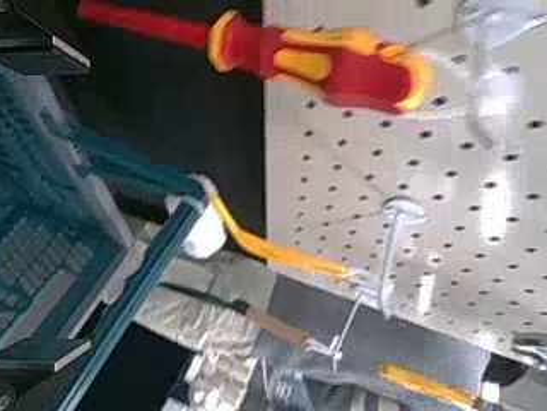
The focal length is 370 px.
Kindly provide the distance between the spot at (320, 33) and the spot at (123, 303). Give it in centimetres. 17
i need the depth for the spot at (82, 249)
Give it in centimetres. 38
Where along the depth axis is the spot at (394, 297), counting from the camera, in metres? 0.46
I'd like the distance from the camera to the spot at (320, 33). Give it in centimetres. 16
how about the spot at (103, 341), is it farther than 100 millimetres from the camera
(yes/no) yes
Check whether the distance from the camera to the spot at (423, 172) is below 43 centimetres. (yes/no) yes
